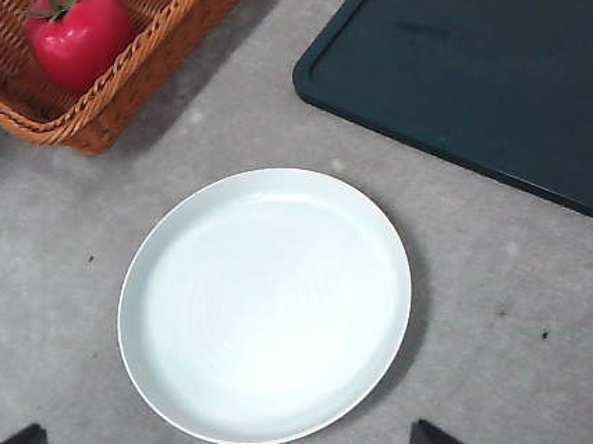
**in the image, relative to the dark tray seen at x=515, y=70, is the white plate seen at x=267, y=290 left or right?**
left

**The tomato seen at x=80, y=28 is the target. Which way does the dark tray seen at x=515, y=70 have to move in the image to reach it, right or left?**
left

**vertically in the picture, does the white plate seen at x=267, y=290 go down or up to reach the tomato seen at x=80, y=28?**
up

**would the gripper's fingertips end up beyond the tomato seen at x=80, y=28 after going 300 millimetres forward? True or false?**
false

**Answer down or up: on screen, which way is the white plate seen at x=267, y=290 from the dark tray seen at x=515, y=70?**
down

